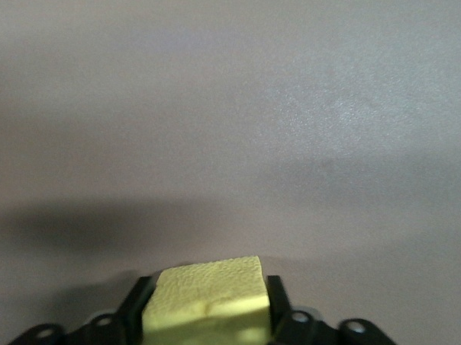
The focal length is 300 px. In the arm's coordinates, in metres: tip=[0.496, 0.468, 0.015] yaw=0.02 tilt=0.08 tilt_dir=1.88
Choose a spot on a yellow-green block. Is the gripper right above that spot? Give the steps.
Yellow-green block: pixel (207, 311)
Spot straight below the gripper: (210, 286)
Error right in the picture ≈ 0.002 m
Error up in the picture ≈ 0.005 m, after correcting for the viewing angle (in raw pixels, the point is below the landing spot)
Picture right, in the arm's axes = (cos(yaw), sin(yaw)) = (cos(0.02), sin(0.02)) = (1.000, 0.020)
Picture up, in the arm's axes = (-sin(yaw), cos(yaw)) = (-0.020, 1.000)
Move = error right · picture right + error up · picture up = 0.002 · (1.000, 0.020) + 0.005 · (-0.020, 1.000) = (0.002, 0.005) m
Target = tip + move = (0.496, 0.468) + (0.002, 0.005) = (0.498, 0.473) m
Length of the move = √(0.002² + 0.005²) = 0.005 m
Lined up (within 0.02 m)? 0.005 < 0.02, so yes
